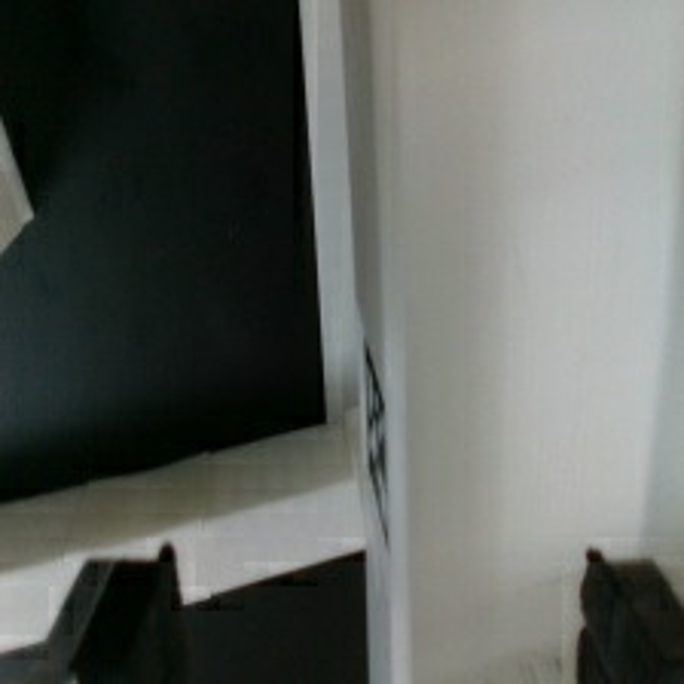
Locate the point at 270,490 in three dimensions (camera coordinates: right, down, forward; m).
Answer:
(-0.031, 0.035, 0.197)

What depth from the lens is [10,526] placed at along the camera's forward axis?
0.194 meters

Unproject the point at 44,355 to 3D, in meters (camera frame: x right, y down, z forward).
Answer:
(-0.120, 0.004, 0.192)

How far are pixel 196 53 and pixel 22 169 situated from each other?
0.222 ft

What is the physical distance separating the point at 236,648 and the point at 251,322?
97 millimetres

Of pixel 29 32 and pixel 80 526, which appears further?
pixel 80 526

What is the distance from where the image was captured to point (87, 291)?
0.190 meters

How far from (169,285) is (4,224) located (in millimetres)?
58

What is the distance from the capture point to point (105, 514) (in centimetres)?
19.7

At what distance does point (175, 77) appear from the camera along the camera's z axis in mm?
180

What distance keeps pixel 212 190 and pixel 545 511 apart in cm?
13.6

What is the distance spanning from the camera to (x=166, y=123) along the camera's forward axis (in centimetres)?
18.2

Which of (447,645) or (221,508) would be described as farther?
(221,508)

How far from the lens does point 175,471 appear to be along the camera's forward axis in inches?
8.27

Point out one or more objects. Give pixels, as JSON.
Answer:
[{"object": "housing", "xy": [520, 306]}]

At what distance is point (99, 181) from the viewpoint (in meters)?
0.182

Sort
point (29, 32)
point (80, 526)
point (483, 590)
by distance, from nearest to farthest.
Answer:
point (483, 590), point (29, 32), point (80, 526)

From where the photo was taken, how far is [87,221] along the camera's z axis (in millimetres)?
185
